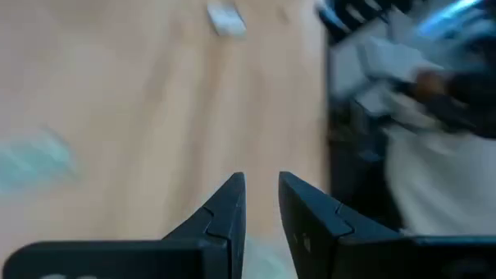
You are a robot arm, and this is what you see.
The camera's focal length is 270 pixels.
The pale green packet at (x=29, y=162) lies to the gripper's left.
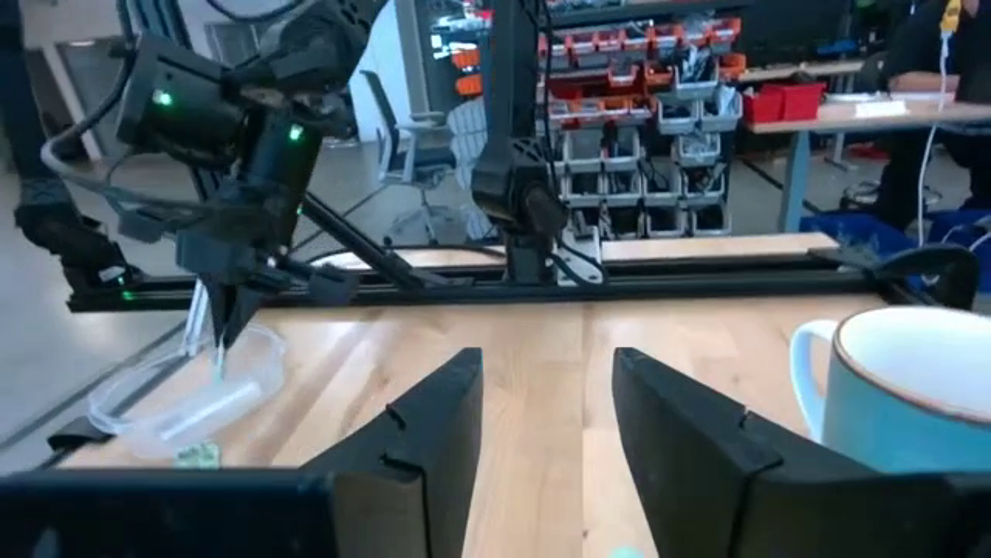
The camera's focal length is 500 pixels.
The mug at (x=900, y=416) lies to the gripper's right.
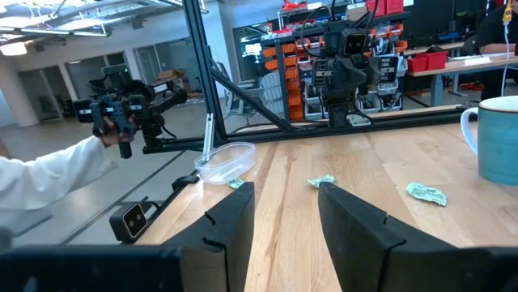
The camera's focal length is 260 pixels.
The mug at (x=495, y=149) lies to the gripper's right.
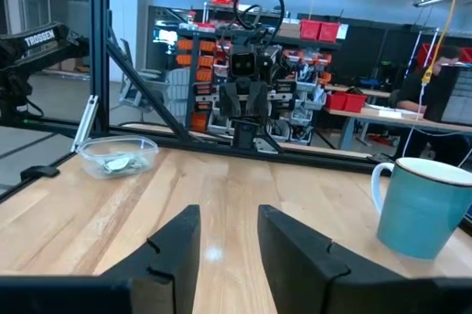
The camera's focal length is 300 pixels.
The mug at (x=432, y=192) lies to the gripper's right.
